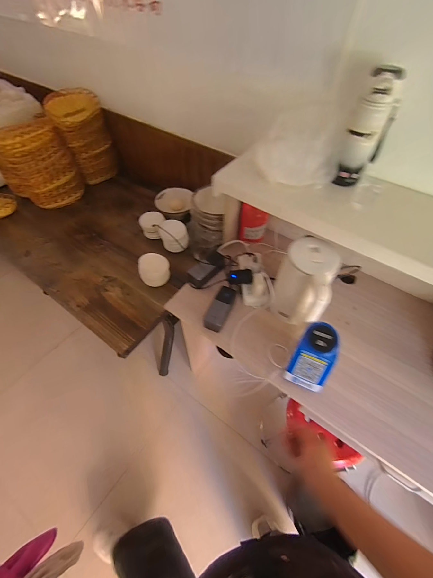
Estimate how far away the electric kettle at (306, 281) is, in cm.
65.9
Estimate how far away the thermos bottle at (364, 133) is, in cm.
54.6
